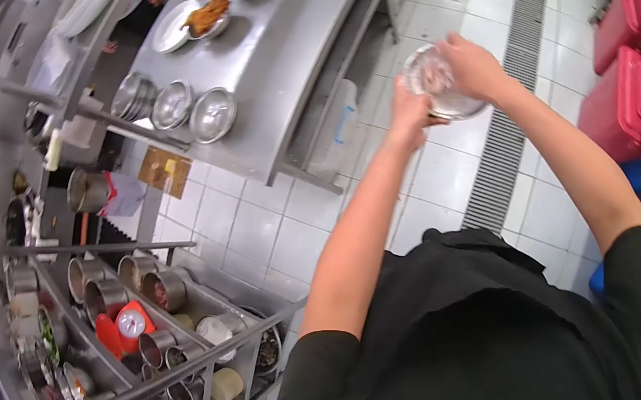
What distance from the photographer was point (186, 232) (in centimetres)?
194.3

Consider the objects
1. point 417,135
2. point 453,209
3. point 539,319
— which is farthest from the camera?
point 453,209

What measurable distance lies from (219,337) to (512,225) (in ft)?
4.795

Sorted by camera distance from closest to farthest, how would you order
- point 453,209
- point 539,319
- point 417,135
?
point 539,319
point 417,135
point 453,209

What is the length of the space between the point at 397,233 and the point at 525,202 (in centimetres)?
68.6

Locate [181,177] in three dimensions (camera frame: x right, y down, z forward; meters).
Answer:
(-0.982, -0.168, 2.023)

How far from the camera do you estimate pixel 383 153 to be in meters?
0.422

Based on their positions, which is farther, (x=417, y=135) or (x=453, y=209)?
(x=453, y=209)

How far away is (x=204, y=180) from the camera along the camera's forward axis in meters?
1.970

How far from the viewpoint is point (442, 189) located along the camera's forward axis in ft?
4.799

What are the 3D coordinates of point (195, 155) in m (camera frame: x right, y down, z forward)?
(-0.395, -0.140, 0.909)

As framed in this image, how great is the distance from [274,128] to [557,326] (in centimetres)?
76.3

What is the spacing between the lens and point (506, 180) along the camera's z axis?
1.354 m

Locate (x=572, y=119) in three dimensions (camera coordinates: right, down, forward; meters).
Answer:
(1.315, -0.470, 1.205)

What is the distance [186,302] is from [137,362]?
44.7 centimetres

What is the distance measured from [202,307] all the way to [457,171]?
136.0 centimetres

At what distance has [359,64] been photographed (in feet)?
4.310

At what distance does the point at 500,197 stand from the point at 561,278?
523mm

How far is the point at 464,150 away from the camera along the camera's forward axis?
4.685 ft

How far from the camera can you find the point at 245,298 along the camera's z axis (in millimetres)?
1517

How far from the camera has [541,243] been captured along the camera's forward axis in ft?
4.047
